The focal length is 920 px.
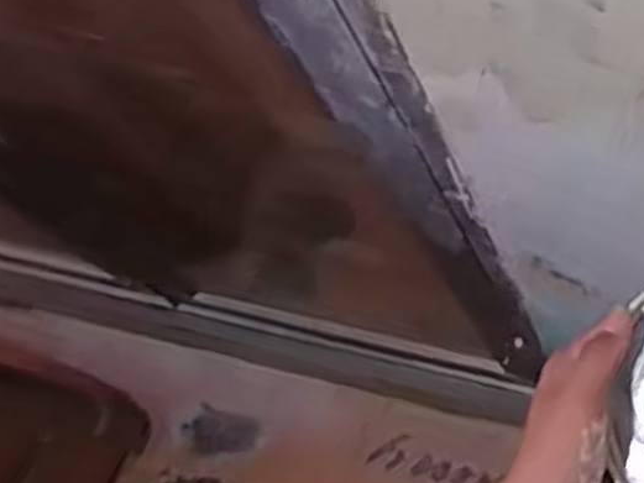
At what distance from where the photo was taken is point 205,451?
2.081 meters

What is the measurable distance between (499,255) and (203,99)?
1.238m

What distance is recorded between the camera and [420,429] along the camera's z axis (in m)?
1.970

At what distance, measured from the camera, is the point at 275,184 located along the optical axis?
7.077 feet

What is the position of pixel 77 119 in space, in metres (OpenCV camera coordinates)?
(-0.462, -0.255, 2.057)

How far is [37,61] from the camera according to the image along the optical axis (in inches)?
75.73

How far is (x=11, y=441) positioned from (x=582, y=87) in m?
1.501

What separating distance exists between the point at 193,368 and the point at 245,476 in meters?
0.242

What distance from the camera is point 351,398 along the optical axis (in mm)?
2013

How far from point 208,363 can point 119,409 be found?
176 mm

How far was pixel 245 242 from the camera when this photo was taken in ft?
7.355

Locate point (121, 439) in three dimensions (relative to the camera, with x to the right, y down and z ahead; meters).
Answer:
(-0.351, 0.370, 2.028)

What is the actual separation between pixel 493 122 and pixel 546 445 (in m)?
0.266

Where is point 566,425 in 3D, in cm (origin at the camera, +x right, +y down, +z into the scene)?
(12.6, 9.7, 47.6)

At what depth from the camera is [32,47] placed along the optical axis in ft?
6.277

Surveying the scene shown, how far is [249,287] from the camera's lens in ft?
7.503

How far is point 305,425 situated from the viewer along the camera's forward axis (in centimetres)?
202.8
